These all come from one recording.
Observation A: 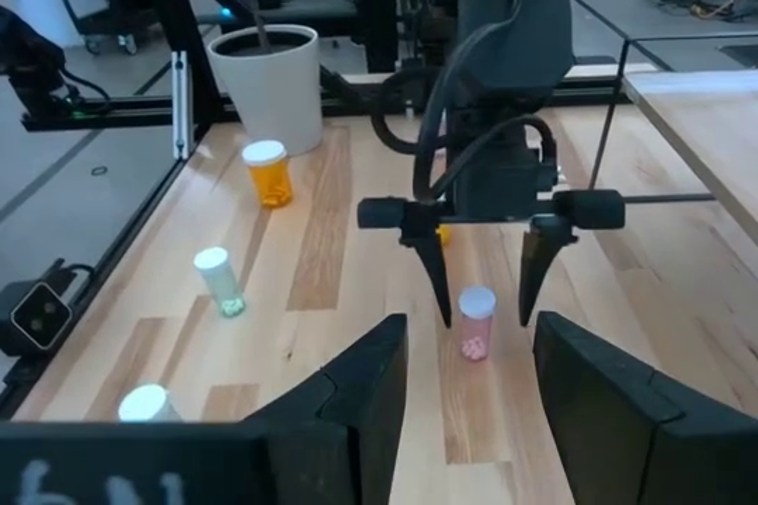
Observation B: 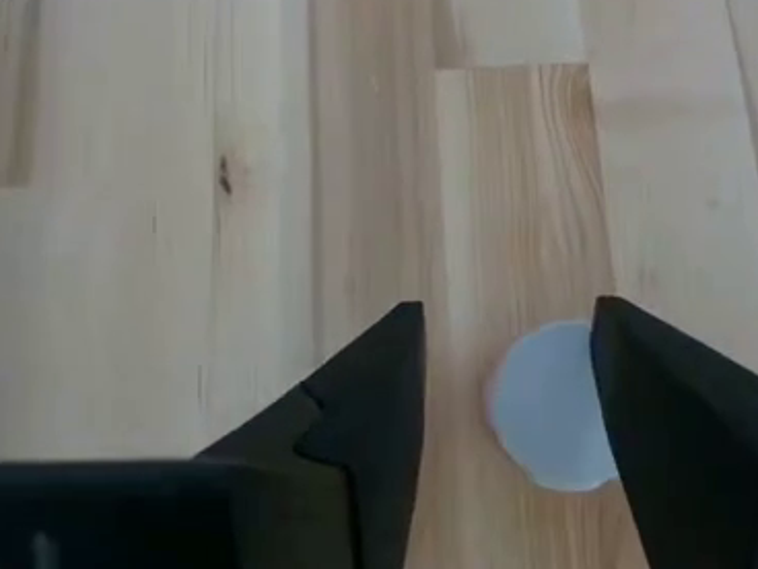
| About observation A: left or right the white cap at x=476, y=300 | right |
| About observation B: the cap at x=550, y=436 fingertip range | 2 centimetres |
